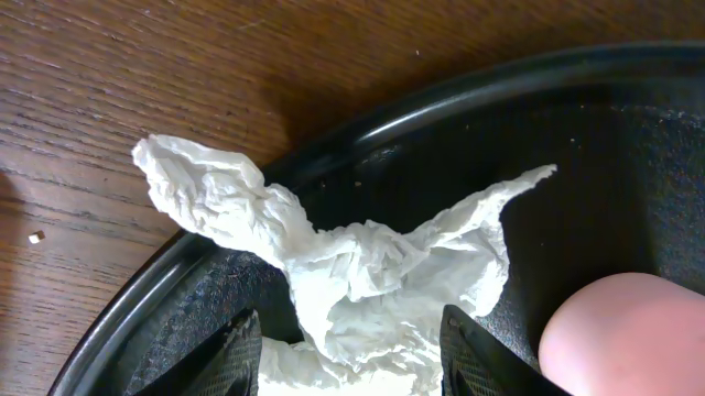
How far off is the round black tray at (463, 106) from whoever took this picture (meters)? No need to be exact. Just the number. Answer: 0.08
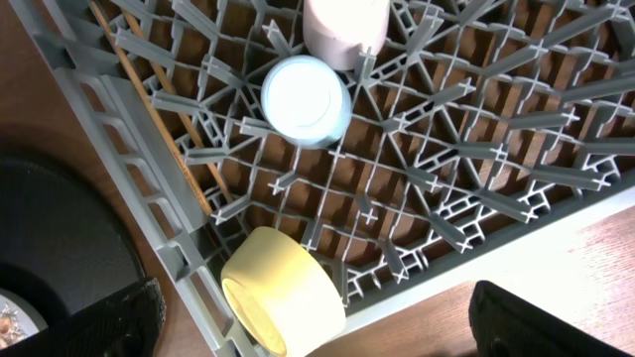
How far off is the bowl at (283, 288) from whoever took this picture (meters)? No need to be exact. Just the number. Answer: 0.24
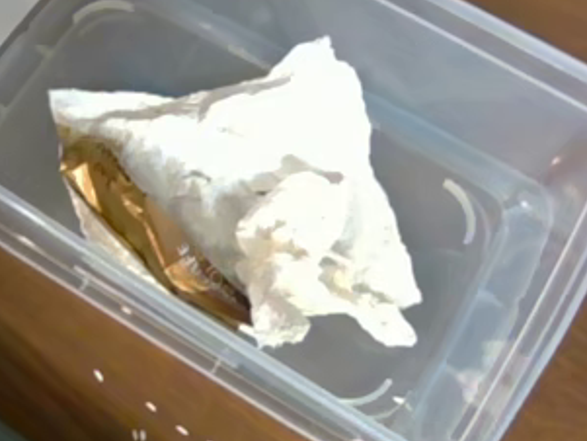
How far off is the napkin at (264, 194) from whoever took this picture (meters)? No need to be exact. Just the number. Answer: 0.36
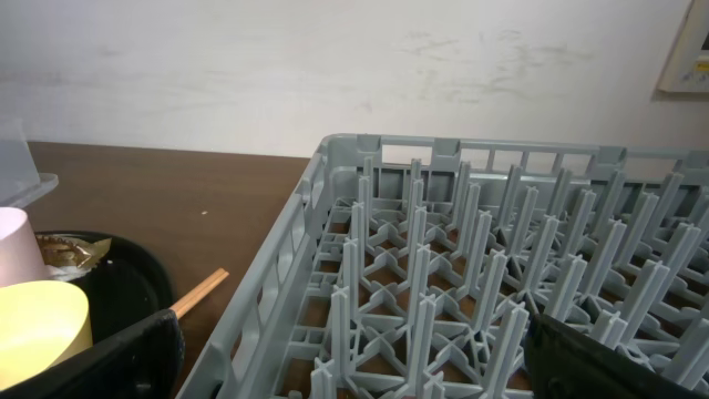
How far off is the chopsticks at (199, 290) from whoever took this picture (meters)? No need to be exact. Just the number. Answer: 0.31
